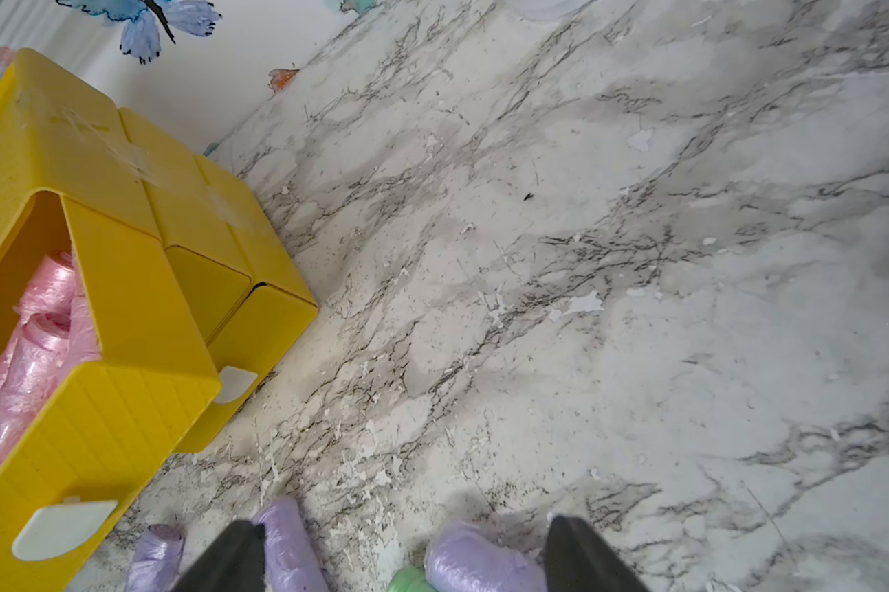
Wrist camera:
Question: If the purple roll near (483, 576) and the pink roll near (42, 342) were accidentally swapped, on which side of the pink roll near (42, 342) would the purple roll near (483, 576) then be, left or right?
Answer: Left.

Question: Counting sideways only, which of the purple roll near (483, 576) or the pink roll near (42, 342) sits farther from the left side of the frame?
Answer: The purple roll.

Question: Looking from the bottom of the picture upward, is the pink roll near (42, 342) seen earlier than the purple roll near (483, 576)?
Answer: No.

